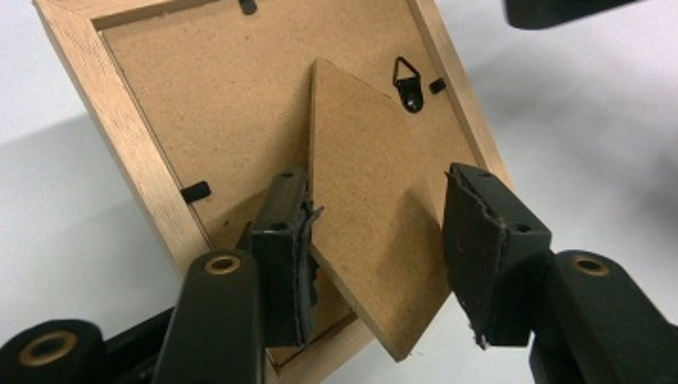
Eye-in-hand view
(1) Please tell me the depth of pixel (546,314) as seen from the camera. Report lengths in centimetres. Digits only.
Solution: 7
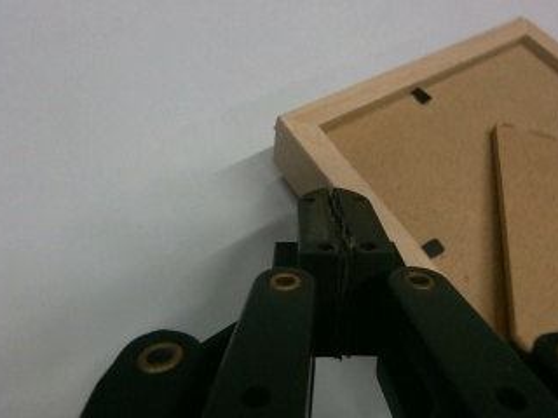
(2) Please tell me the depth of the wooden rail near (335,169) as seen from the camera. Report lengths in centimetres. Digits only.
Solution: 10
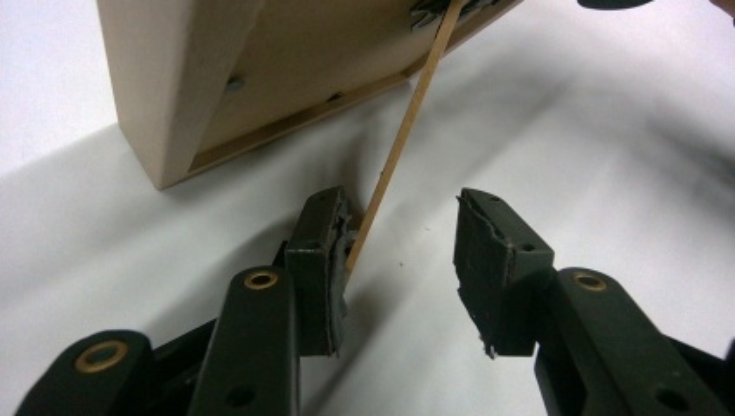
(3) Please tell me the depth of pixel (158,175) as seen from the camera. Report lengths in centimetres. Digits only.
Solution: 11
